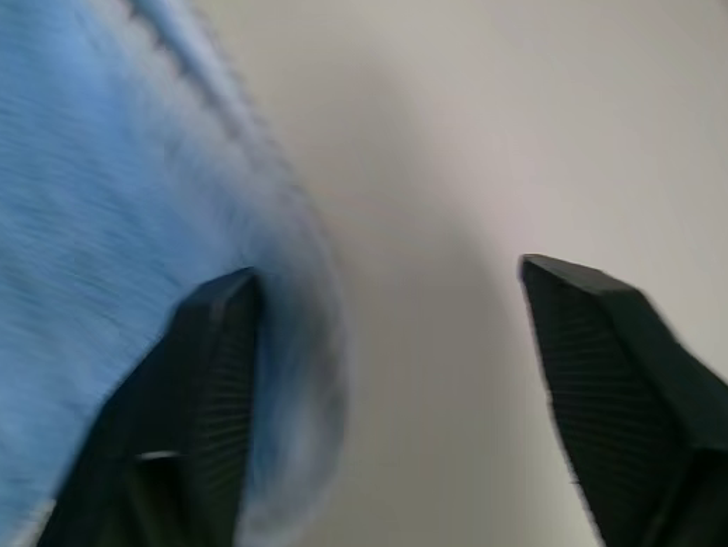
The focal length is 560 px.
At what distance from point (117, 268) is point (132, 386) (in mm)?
35

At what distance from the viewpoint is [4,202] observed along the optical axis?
0.092 m

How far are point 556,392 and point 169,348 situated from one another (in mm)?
60

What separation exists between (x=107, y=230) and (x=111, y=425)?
0.043 meters

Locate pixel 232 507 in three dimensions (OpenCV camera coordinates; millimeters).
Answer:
(-17, 31, 73)

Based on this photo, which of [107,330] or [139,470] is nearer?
[139,470]

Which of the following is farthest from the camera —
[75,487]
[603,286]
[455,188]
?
[455,188]

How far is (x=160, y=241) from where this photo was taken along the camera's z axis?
0.094 m

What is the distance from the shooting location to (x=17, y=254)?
9.1 cm

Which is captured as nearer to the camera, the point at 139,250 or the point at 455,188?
the point at 139,250

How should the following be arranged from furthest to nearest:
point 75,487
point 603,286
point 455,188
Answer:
point 455,188 → point 603,286 → point 75,487

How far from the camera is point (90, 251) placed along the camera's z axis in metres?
0.093

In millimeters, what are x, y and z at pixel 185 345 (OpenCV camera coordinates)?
(-22, 9, 69)

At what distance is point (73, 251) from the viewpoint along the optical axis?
93mm

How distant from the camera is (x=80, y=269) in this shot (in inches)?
3.64

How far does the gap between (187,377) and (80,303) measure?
3.8cm

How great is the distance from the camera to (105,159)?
0.315 ft

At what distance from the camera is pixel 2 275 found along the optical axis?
89 millimetres

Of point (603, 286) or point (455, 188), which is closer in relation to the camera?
point (603, 286)

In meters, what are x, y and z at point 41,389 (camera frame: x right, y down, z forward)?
(-0.052, 0.019, 0.087)

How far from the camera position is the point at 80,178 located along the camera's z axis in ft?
0.313

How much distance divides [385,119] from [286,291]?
0.086 meters

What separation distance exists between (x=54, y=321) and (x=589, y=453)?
86 mm
